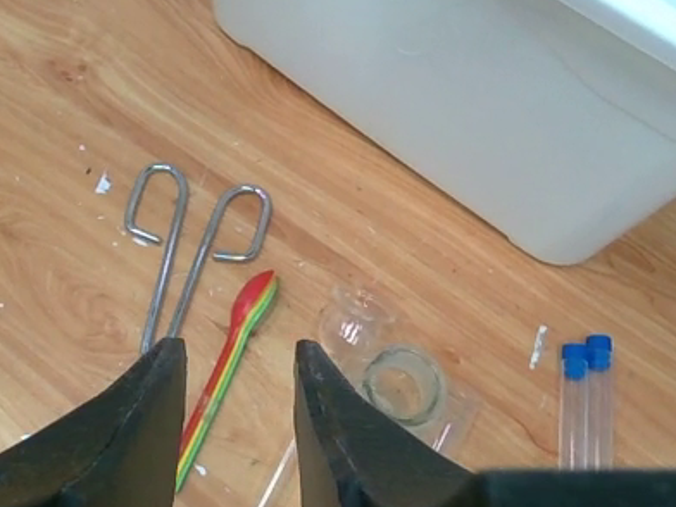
Q1. Is it false that the metal tweezers located at (143, 235) sits right of the photo's centre?
A: yes
B: no
A1. A

Q2. Measuring sideways from the metal tweezers located at (143, 235), which edge of the frame, left or right, could a ruler reach in the shortest distance?
A: left
B: right
A2. A

Q3. With col = int(2 * x / width), which index would the white bin located at (566, 37) get, column 1 or column 0?
A: column 1
B: column 0
A3. A

